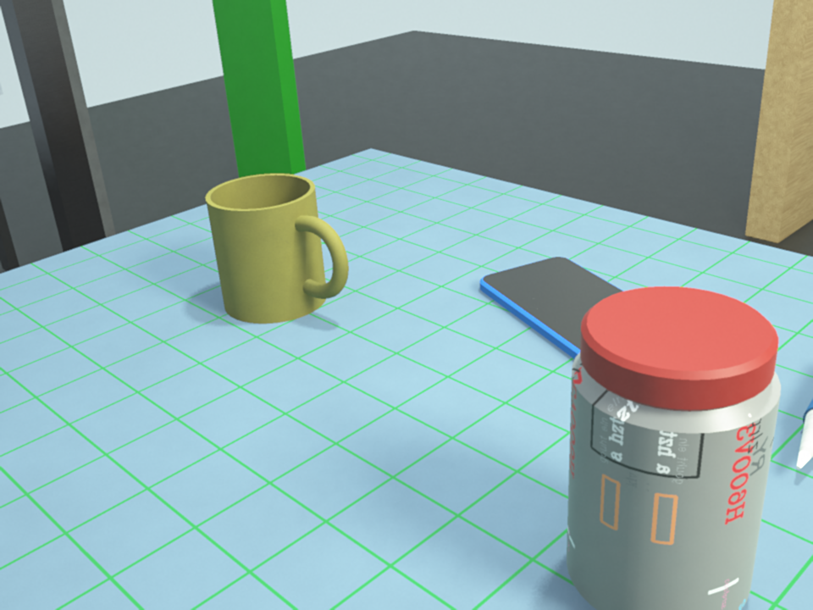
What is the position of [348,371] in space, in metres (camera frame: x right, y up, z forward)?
(-0.033, -0.038, 0.508)

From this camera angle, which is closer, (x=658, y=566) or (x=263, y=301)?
(x=658, y=566)

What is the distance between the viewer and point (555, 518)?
38.6 cm

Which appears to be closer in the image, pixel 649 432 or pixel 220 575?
pixel 649 432

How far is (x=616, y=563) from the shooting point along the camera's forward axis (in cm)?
31.3

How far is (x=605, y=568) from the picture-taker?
318mm

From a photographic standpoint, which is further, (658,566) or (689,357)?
(658,566)

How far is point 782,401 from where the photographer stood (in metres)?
0.46

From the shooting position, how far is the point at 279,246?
0.55 metres

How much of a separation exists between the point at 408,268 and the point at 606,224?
0.17 metres

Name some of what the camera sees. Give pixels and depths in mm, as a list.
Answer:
- jar [670,449]: 282 mm

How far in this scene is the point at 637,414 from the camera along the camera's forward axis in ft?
0.94

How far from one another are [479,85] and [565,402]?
15.561ft

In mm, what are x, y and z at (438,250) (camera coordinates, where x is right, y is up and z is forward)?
(24, 41, 656)

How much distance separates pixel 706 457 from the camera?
282 mm

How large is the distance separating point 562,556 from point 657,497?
85 millimetres

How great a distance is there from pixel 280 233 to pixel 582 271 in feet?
0.66

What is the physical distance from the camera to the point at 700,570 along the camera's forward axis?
0.30 metres
